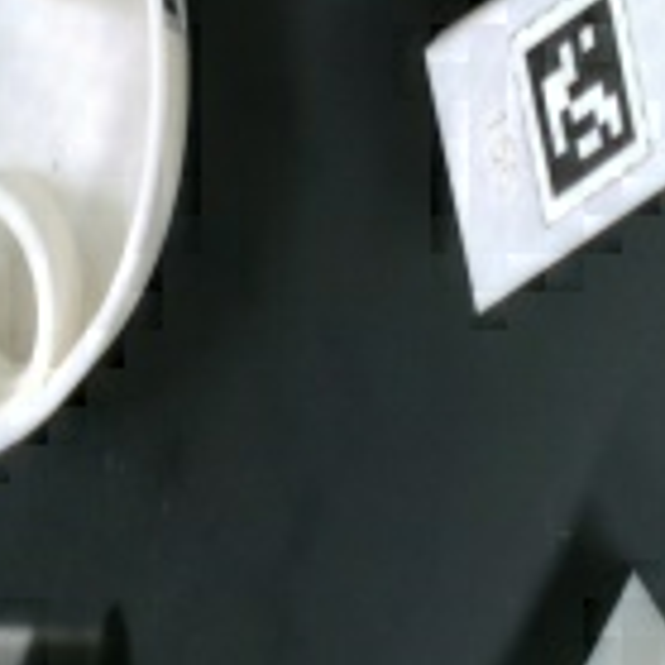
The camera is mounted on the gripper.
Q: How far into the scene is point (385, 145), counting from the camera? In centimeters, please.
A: 19.9 centimeters or so.
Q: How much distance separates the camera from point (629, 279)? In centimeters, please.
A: Its depth is about 20.3 centimeters.
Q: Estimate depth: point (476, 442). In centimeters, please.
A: I'd estimate 20.8 centimeters.
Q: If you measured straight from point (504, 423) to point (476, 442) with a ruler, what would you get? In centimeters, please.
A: ~0.9 centimeters
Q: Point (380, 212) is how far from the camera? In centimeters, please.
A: About 20.1 centimeters.
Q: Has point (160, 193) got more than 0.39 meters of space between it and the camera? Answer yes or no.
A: no
